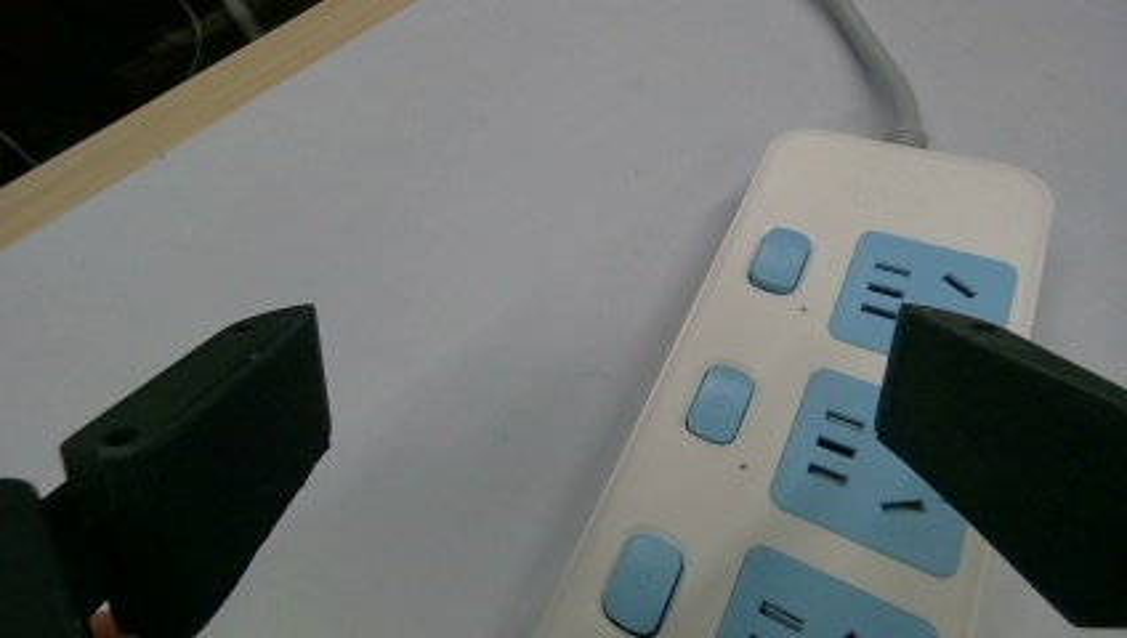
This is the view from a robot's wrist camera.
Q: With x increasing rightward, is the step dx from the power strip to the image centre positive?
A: no
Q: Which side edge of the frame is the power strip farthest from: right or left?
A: left
